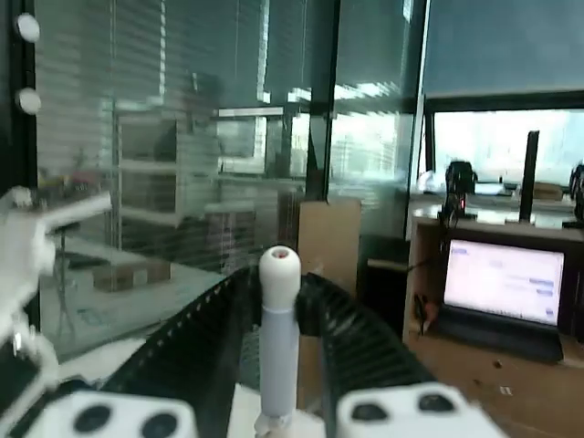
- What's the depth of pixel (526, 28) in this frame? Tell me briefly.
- The depth of pixel (526, 28) is 6.6 ft.
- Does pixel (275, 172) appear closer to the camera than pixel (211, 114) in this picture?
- no
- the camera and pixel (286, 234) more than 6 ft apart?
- no
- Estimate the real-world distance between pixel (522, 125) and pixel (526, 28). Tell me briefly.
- The segment joining pixel (522, 125) and pixel (526, 28) has a length of 1.5 ft.
